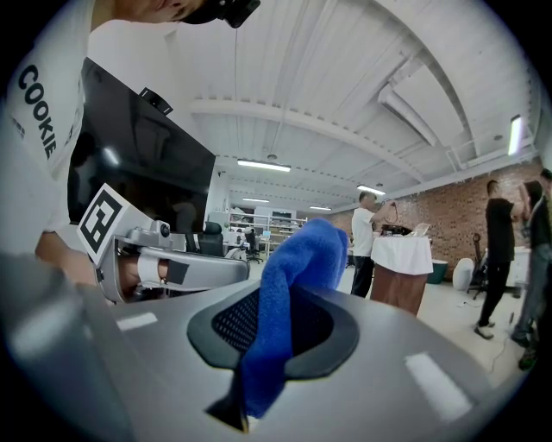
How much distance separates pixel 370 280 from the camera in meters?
1.327

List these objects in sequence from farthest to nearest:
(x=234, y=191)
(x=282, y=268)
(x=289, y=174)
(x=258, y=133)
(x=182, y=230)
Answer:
1. (x=234, y=191)
2. (x=289, y=174)
3. (x=258, y=133)
4. (x=182, y=230)
5. (x=282, y=268)

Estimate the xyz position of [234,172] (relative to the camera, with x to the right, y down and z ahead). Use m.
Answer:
(-1.387, -1.444, 3.965)

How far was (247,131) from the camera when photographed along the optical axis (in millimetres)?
2244

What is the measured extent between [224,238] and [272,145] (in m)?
2.301

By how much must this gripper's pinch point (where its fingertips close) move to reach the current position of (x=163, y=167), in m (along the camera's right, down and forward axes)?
(-0.699, -0.358, 0.522)

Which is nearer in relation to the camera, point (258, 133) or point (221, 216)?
point (258, 133)

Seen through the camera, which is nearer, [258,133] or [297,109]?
[297,109]

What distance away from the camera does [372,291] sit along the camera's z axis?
2.693ft

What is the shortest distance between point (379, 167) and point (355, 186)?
1.192m

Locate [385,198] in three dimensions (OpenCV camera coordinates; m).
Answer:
(3.928, -0.682, 3.884)

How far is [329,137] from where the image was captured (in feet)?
7.222

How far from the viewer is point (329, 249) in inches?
3.71

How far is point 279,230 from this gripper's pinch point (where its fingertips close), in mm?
4719

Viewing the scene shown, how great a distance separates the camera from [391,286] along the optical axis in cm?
68.7

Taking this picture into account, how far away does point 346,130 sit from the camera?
6.274ft

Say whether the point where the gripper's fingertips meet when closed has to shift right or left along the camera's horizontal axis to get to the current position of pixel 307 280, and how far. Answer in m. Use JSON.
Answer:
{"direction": "right", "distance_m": 0.030}

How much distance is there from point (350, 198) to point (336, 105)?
4.197 m

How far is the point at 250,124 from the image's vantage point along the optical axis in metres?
2.066

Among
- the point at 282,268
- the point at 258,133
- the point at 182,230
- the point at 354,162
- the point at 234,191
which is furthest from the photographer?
the point at 234,191

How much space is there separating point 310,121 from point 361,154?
61.22 inches

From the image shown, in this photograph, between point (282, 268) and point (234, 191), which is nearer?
point (282, 268)

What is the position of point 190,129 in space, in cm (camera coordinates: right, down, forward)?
(-144.0, -145.6, 167.6)

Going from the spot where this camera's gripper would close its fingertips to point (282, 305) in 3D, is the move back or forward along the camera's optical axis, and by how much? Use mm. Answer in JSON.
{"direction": "back", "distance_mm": 33}

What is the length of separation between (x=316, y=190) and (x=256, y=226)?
2.650m

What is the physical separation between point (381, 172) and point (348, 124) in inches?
83.57

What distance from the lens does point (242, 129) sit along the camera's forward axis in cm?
217.7
